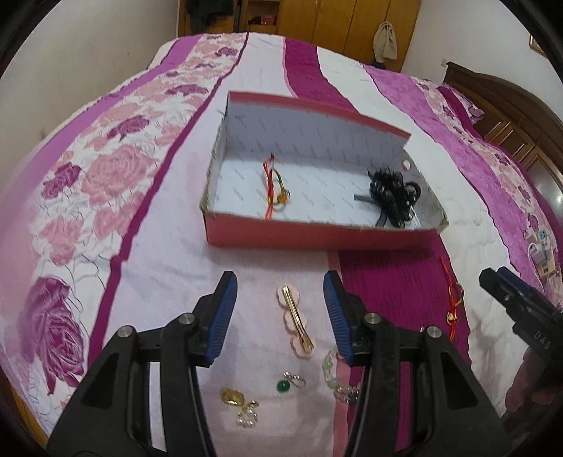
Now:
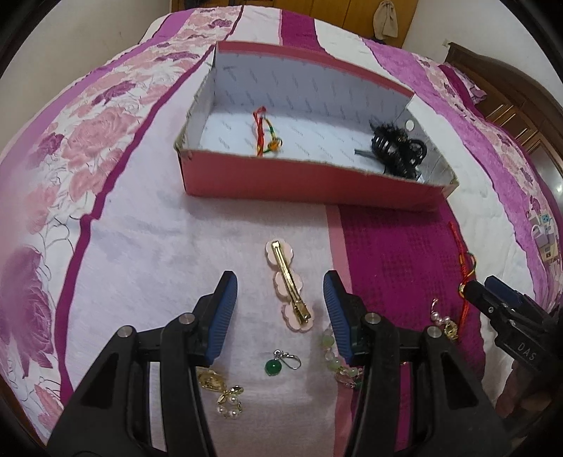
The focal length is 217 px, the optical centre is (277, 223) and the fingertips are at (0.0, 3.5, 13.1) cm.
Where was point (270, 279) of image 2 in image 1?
[281, 317]
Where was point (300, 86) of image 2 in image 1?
[305, 133]
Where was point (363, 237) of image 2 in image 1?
[359, 279]
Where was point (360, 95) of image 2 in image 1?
[360, 140]
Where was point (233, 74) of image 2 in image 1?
[243, 122]
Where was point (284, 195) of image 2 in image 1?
[292, 246]
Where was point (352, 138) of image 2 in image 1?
[353, 183]
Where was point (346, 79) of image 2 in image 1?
[347, 126]
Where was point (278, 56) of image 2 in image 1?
[284, 106]
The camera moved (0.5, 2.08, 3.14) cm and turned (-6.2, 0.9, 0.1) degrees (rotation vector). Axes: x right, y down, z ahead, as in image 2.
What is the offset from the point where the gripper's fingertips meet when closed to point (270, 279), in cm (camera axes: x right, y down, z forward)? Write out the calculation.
Match in image 1: (281, 317)
Lens distortion: too large to triangulate
Depth ≈ 13.8 cm
Right of the camera = (x - centre x) · depth / focal length = (270 - 277) · 13.8 / 217 = -0.4 cm
Down from the camera = (y - centre y) · depth / focal length = (279 - 223) · 13.8 / 217 = 3.6 cm
Offset = (right, down, depth) - fingertips = (-0.4, 3.6, 13.8) - (0.0, 3.5, 13.1) = (-0.4, 0.1, 0.7) cm
Would closing now pinch that exact spot? maybe
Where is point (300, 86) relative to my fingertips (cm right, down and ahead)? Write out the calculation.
Match in image 1: (305, 133)
Lens distortion: too large to triangulate
Depth ≈ 23.1 cm
Right of the camera ≈ 2.8 cm
Down from the camera ≈ -17.2 cm
Offset = (right, down, depth) - fingertips = (2.8, -17.2, 23.1) - (0.0, 3.5, 13.1) = (2.8, -20.7, 10.0) cm
Would closing now pinch that exact spot? no
